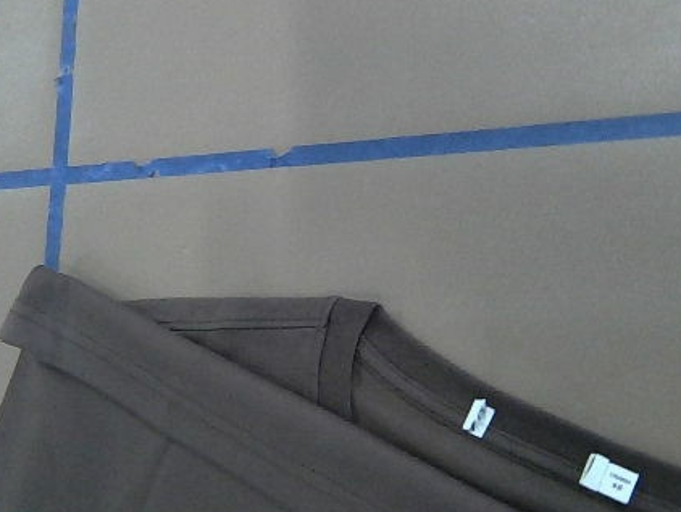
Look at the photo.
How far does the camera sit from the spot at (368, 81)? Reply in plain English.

The camera is 35.5 cm from the spot at (368, 81).

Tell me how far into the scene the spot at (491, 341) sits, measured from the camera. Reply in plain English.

It's roughly 31.8 cm from the lens.

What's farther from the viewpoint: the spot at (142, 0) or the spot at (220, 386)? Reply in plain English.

My answer is the spot at (142, 0).

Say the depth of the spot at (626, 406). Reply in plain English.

Roughly 29.8 cm from the viewpoint.

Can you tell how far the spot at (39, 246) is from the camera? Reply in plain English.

I'd say 39.8 cm.

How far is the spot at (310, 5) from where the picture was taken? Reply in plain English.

I'd say 37.2 cm.

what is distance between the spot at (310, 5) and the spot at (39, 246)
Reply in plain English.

Just about 19.1 cm.

